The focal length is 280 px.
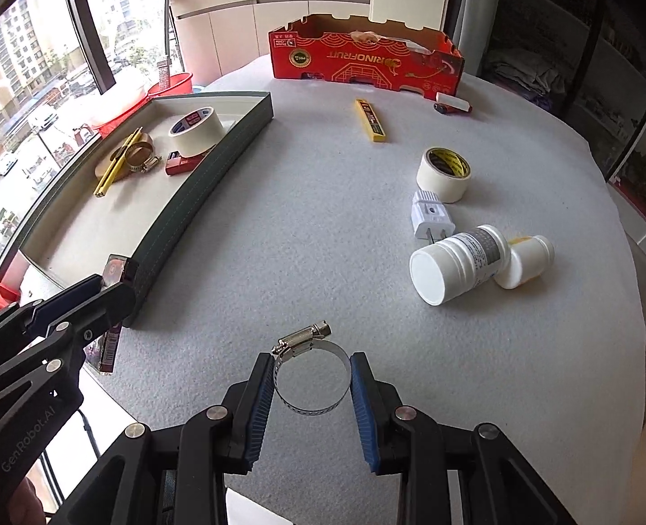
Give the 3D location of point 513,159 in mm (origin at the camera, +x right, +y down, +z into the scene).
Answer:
(253, -143, 288)

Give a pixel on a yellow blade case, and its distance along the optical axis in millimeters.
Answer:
(370, 119), 292 millimeters

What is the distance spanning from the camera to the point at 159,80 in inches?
44.32

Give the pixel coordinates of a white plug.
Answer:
(432, 216)

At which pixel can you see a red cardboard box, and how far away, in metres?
[366, 56], 0.323 metres

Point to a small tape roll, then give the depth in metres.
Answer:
(443, 173), 0.211 metres

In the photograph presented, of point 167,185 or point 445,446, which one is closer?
point 445,446

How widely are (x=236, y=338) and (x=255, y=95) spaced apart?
27.7 cm

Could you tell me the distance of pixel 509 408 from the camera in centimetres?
14.2

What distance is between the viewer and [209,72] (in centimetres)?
128.5

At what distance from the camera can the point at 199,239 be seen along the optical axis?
0.211m

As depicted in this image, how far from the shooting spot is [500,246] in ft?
0.547

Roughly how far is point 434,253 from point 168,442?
0.164 meters

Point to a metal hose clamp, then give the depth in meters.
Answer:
[312,373], 0.115 meters

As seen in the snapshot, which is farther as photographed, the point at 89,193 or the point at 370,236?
the point at 89,193

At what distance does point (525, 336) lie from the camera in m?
0.169

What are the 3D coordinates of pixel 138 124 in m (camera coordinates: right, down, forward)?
(-0.263, -0.210, 0.302)

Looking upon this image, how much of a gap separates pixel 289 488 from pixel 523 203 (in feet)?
1.109

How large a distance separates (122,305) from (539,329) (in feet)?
0.943

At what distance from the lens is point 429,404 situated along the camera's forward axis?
5.83 inches

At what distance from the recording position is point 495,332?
17.2 cm

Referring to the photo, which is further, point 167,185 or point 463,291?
point 167,185
